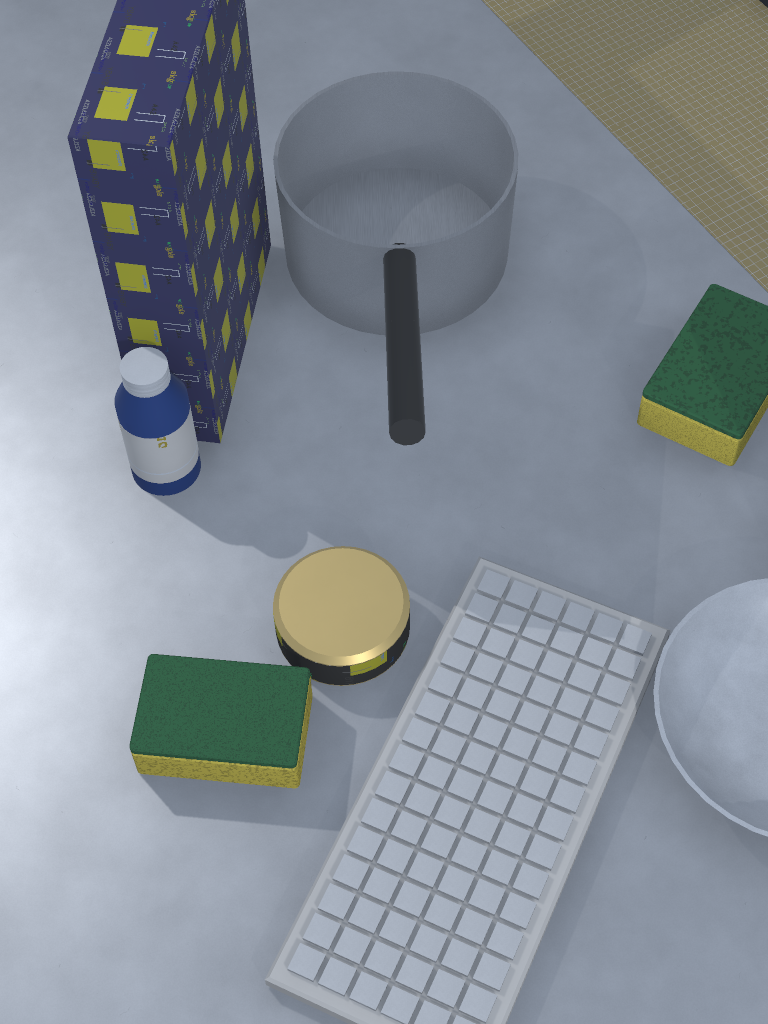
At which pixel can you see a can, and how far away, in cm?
(342,615), 99.1 cm

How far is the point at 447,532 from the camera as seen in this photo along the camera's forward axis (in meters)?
1.064

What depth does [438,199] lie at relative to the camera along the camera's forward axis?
4.006 feet

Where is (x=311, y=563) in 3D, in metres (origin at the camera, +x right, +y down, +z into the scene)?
(-0.045, 0.032, 1.012)

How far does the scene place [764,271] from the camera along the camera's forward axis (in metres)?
2.090

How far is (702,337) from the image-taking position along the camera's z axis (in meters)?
1.102

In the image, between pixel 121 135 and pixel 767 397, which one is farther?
pixel 767 397

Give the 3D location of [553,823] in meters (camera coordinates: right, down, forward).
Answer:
(0.098, 0.180, 0.935)

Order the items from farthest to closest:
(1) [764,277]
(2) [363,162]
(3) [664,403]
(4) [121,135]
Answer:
(1) [764,277] > (2) [363,162] > (3) [664,403] > (4) [121,135]

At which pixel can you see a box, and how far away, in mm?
(177, 189), 901 mm

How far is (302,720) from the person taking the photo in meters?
0.953

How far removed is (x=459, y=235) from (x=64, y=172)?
350mm

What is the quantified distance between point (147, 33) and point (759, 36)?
1.619 meters

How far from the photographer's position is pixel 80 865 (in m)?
0.943

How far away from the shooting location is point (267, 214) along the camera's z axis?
117.4 centimetres

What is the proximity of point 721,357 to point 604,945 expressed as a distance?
1.332 ft

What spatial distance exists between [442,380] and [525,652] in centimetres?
23.0

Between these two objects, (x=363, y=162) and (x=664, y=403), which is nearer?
(x=664, y=403)

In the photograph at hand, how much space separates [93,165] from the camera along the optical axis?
89.4cm
